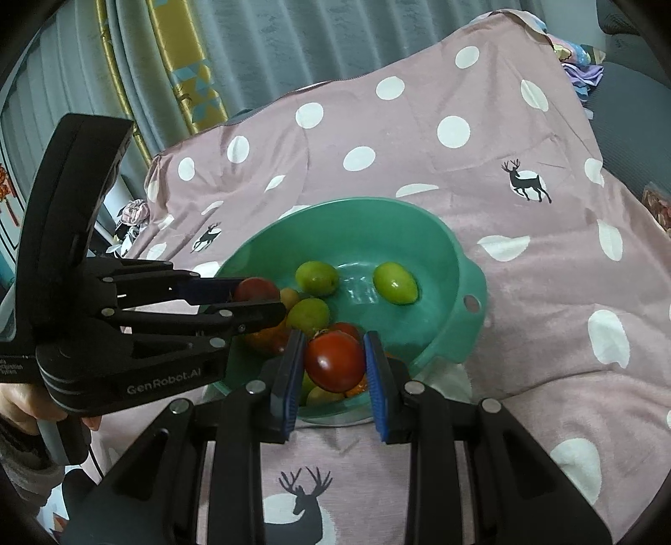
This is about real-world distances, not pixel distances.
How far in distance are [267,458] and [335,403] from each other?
0.311ft

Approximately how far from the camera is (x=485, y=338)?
182 mm

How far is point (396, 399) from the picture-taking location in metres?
0.074

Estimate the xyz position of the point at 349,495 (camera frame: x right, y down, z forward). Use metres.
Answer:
(0.008, 0.144, 0.121)

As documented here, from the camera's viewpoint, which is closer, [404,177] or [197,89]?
[404,177]

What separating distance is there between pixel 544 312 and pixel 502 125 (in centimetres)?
36.0

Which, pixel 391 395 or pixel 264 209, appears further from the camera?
pixel 264 209

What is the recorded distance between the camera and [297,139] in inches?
21.20

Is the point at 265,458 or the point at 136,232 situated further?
the point at 136,232

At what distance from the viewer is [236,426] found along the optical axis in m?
0.058

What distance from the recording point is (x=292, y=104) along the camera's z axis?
0.522 meters

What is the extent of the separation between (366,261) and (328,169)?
31.8cm

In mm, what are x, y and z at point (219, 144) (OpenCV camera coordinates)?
(-309, -342, 563)

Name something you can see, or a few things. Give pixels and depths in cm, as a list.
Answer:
- green bowl [462,268]: 14.0 cm
- brighter red tomato [336,360]: 10.5 cm
- dark red tomato [256,290]: 16.7 cm

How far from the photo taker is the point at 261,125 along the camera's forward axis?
54.2 cm

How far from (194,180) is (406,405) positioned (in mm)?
758

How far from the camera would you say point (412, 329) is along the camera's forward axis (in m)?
0.208

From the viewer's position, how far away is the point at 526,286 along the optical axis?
7.91 inches
